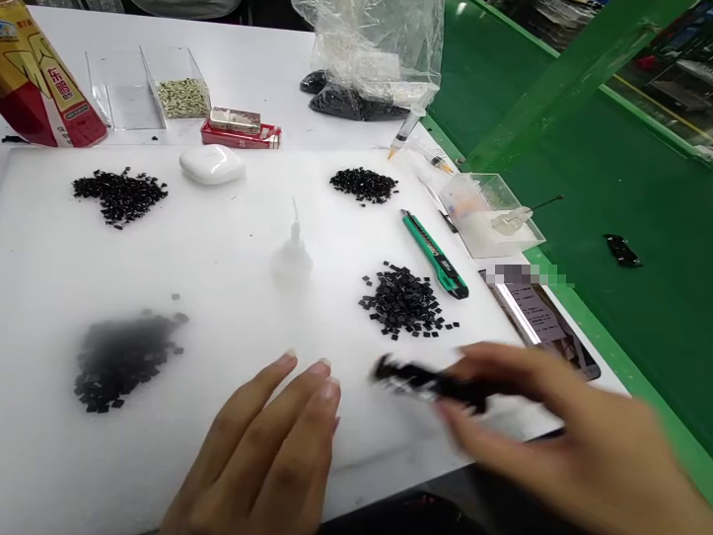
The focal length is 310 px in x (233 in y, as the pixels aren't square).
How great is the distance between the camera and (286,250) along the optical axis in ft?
0.718

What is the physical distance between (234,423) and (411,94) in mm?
554

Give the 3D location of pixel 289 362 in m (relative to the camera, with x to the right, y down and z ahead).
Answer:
(-0.042, 0.077, 0.189)

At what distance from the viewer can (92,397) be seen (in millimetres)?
191

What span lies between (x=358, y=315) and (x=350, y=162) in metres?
0.248

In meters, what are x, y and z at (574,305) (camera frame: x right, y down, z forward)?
(0.260, 0.060, 0.387)

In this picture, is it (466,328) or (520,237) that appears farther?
(520,237)

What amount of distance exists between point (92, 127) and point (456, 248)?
42.6 cm

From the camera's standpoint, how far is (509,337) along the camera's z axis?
0.964 feet

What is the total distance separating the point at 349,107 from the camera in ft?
1.416

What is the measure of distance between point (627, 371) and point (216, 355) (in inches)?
15.55

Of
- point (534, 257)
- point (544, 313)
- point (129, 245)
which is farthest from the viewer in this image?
point (534, 257)

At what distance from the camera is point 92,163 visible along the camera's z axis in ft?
0.912

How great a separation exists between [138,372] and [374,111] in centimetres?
50.3

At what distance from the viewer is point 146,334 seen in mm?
216

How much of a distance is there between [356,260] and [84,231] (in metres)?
0.237

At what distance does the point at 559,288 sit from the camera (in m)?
0.408

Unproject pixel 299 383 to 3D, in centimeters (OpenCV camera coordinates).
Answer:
(-3.3, 8.6, 17.7)

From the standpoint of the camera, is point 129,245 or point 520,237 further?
point 520,237

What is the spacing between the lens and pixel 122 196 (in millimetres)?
264

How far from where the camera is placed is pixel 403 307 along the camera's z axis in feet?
0.897

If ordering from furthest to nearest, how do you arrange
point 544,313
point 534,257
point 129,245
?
point 534,257
point 544,313
point 129,245
